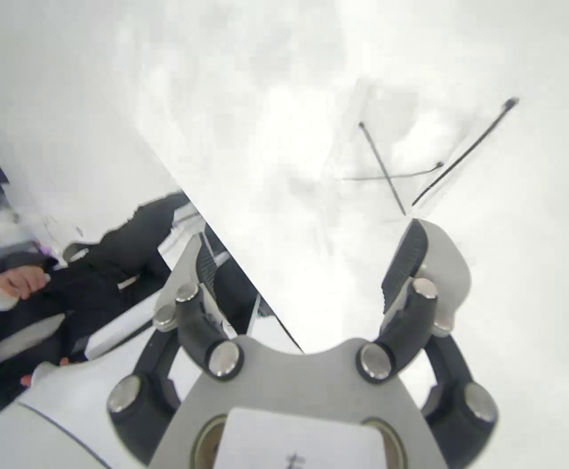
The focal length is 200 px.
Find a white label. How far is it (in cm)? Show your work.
Pixel: (258, 439)
Edge pixels: (222, 438), (382, 438)
Span in the image = 382 - 222 = 160 px
True span ~ 3.6 cm
Distance = focal length * true span / span in the image = 200 * 3.6 / 160 = 4.5 cm
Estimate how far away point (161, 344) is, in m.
0.072
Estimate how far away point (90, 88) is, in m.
1.426
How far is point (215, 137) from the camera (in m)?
0.255
